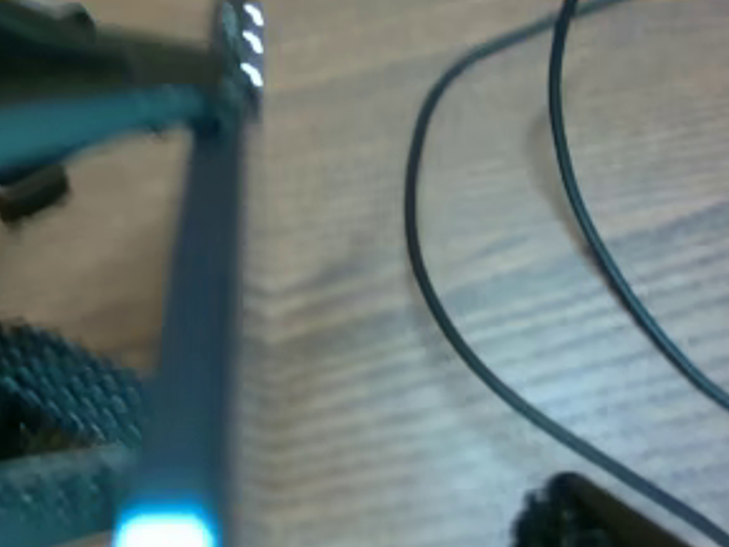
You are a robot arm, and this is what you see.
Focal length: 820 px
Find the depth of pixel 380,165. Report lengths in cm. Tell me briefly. 36.2 cm, roughly.
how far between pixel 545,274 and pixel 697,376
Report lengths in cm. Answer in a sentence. They're about 6.3 cm apart.
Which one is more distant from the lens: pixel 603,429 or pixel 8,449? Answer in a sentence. It would be pixel 603,429.
